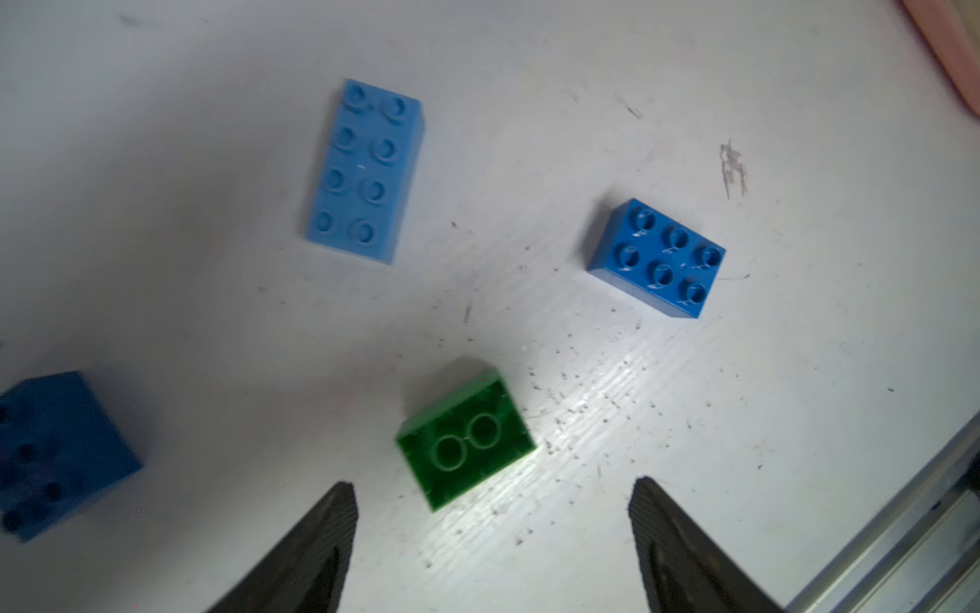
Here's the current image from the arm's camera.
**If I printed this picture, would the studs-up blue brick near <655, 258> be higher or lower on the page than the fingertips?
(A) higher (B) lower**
A

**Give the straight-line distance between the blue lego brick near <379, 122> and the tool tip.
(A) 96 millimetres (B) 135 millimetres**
B

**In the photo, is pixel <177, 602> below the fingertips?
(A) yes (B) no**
A

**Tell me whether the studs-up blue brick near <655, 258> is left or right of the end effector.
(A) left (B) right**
B

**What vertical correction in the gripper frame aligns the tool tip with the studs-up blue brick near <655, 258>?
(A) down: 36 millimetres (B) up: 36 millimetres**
B

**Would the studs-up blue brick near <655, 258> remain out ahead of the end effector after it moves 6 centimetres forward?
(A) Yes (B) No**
A

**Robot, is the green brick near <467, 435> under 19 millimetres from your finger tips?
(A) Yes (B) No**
B

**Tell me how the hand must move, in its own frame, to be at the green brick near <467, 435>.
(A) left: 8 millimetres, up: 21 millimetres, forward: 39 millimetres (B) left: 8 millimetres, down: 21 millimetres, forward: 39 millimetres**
B

